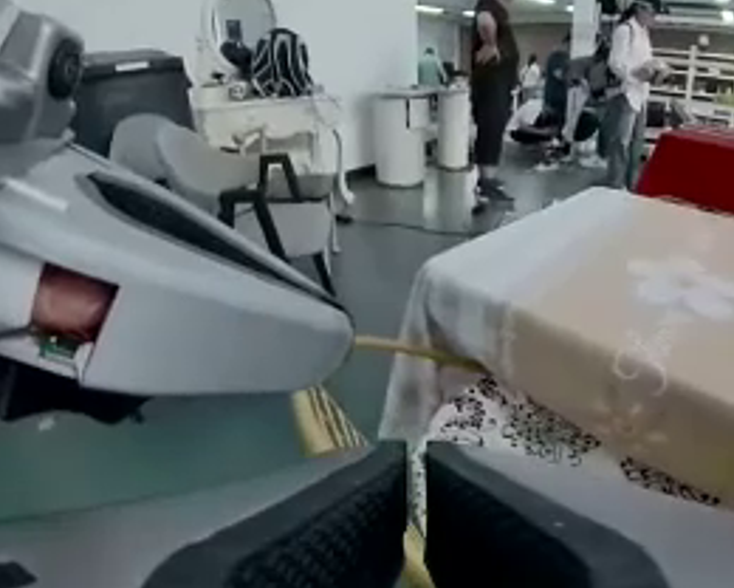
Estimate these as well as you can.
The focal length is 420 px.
What's the range from the camera to the spot at pixel <453, 15>? Answer in cm. A rough figure will do.
Answer: approximately 458cm
Q: distance between the table seen at <710, 318> and the spot at pixel <529, 227>? Answer in cm. A rough figure will do.
Answer: approximately 33cm
What's the z-distance of the spot at pixel <529, 227> from the camera? Answer in cm. A rough figure will do.
Answer: approximately 69cm
Could you estimate how far the table seen at <710, 318> is from the camera? Answer in cm. A rough figure will do.
Answer: approximately 42cm
is the spot at pixel <317, 77> nearer to camera compared to the spot at pixel <718, 329>
Reply YES or NO.
Answer: NO
Can you tell how far the spot at pixel <190, 60> is from the camera? Answer in cm. A rough figure will do.
Answer: approximately 217cm
